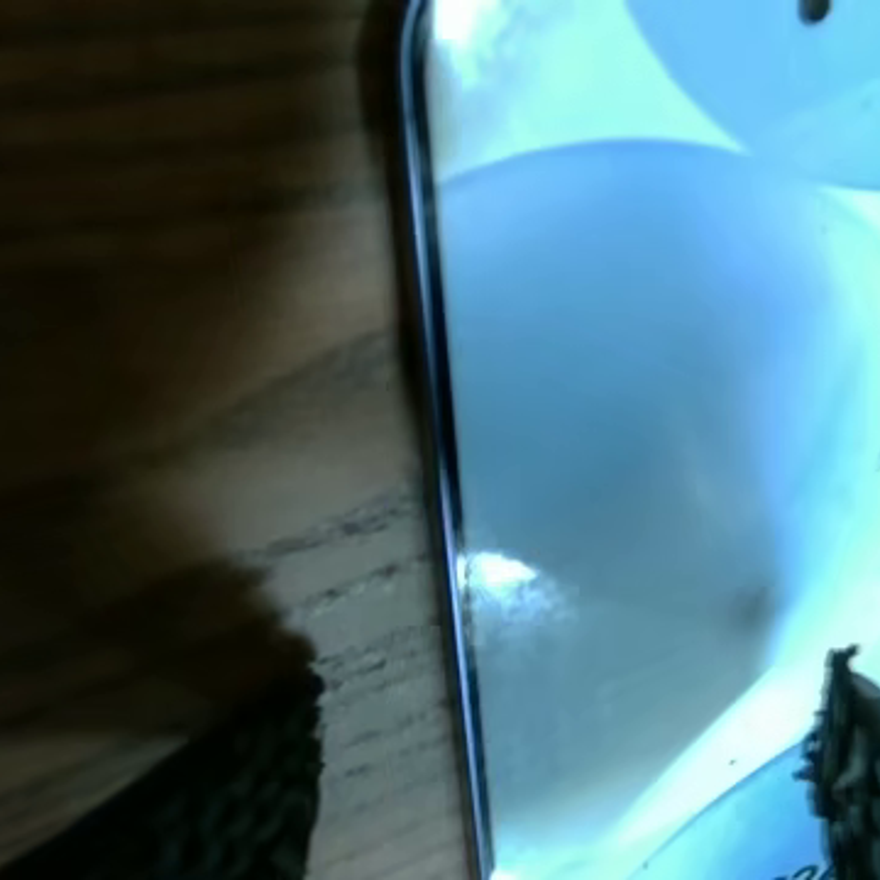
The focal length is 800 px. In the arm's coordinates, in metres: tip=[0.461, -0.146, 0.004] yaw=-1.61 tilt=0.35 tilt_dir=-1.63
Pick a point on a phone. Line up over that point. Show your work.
Phone: at (739, 184)
Going straight down, the gripper lands at: (522, 697)
Gap right in the picture ≈ 0.020 m
Gap up in the picture ≈ 0.062 m
Picture right, in the arm's axes = (cos(yaw), sin(yaw)) = (cos(-1.61), sin(-1.61)) = (-0.039, -0.999)
Picture up, in the arm's axes = (-sin(yaw), cos(yaw)) = (0.999, -0.039)
Move = gap right · picture right + gap up · picture up = 0.020 · (-0.039, -0.999) + 0.062 · (0.999, -0.039) = (0.061, -0.022) m
Target = tip + move = (0.461, -0.146) + (0.061, -0.022) = (0.522, -0.168) m
Distance to move = √(0.061² + (-0.022)²) = 0.065 m
Lined up already (within 0.02 m)? 0.065 ≥ 0.02, so no
